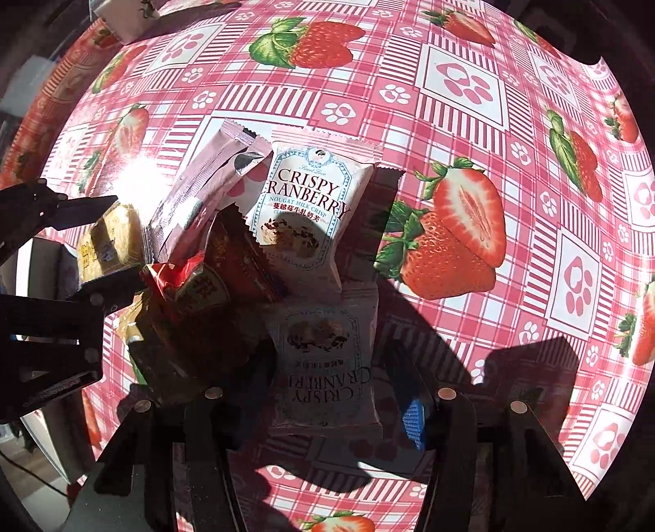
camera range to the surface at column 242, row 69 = 0.160m.
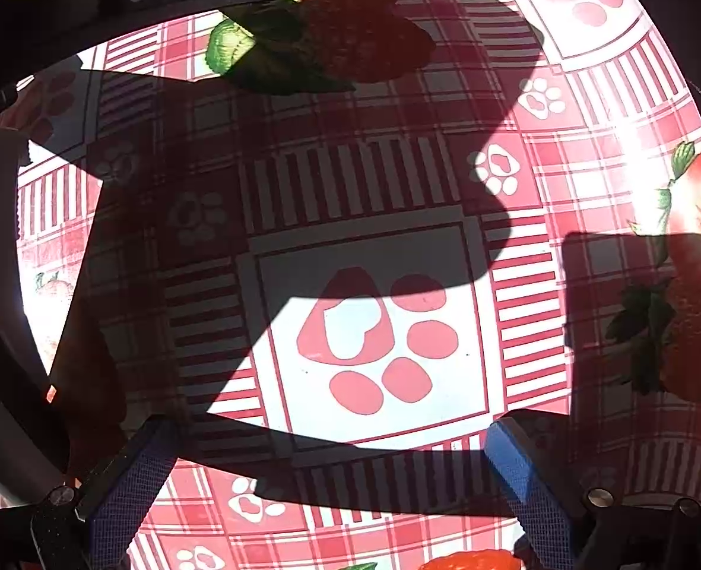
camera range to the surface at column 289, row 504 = 0.110m.
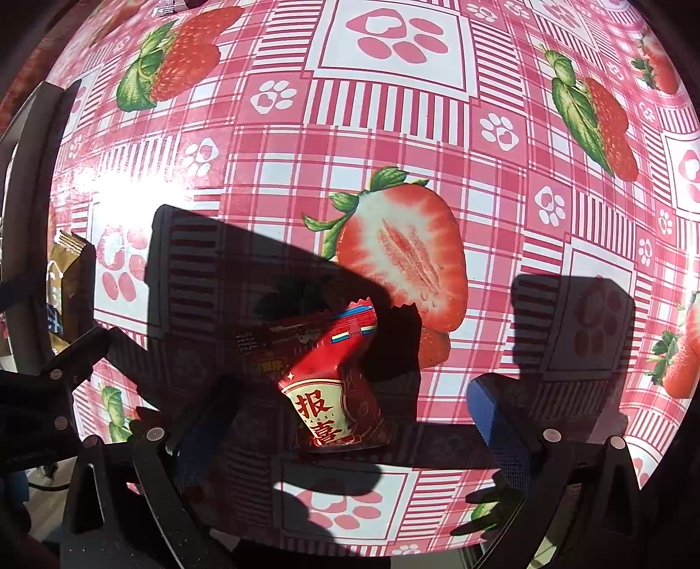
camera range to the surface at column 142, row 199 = 0.113m.
